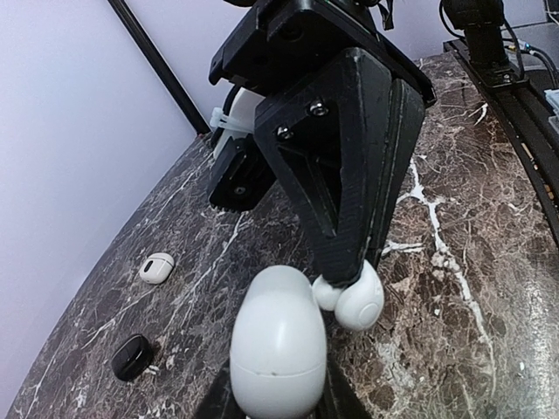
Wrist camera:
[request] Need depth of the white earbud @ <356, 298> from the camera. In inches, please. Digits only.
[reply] 3.5
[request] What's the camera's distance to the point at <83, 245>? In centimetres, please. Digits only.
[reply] 55.5
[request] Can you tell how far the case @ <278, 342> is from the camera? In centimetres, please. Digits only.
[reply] 6.3
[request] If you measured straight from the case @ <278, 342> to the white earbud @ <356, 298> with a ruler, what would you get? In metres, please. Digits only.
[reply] 0.036
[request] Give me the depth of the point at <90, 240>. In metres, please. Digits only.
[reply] 0.572
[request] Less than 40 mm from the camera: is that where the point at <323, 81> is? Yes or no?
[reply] No.
